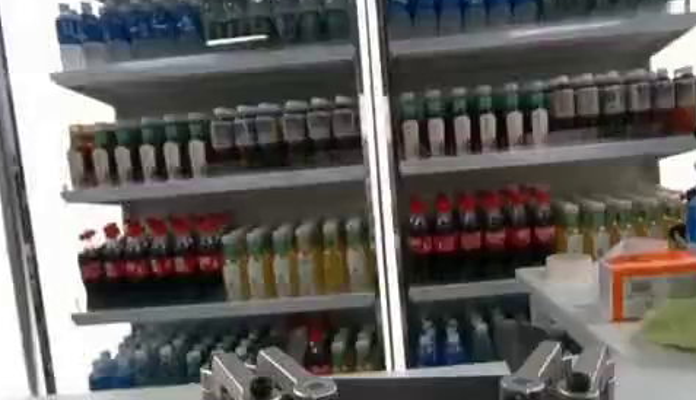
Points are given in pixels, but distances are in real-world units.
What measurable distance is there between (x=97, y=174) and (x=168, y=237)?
0.910ft

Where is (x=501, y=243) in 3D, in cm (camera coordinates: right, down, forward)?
(43.1, 12.1, 132.2)

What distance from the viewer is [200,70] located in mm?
1432

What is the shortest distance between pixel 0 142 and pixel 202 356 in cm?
141.8

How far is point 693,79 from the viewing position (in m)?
1.277

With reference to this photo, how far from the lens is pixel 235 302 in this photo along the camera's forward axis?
4.541 ft

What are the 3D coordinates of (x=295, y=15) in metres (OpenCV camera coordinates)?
(-0.147, -0.527, 1.447)

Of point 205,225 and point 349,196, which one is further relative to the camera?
point 349,196

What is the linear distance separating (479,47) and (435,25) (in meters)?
0.149

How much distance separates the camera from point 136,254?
1453 millimetres

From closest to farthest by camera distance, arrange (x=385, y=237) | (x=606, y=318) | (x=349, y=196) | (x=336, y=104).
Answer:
1. (x=606, y=318)
2. (x=385, y=237)
3. (x=336, y=104)
4. (x=349, y=196)

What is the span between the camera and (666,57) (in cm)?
162.6

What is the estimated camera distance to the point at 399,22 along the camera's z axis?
1414 millimetres

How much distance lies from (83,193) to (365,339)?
0.922 meters

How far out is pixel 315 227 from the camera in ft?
4.781

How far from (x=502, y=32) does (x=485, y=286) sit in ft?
2.316

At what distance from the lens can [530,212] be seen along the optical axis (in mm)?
1328

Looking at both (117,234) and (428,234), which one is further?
(117,234)

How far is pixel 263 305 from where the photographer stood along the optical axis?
1370 millimetres

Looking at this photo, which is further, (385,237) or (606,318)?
(385,237)

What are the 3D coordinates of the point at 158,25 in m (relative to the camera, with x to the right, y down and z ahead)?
(-0.549, -0.505, 1.500)

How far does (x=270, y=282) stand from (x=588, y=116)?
3.355ft

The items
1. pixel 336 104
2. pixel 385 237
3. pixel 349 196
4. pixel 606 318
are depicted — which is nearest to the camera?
pixel 606 318
